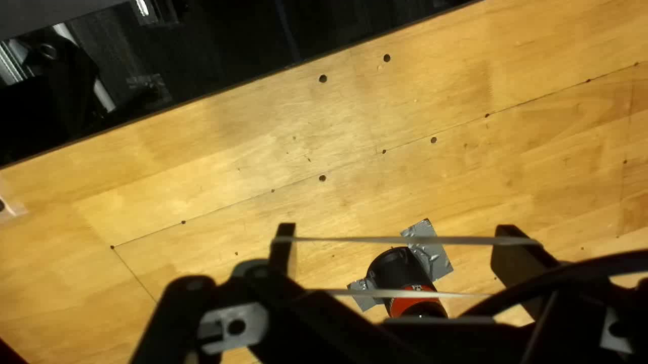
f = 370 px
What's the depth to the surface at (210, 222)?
509 mm
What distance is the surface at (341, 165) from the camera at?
501 mm
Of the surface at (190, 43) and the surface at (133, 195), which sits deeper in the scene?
the surface at (190, 43)
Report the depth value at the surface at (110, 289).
533 mm
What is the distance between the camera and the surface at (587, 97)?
511 mm
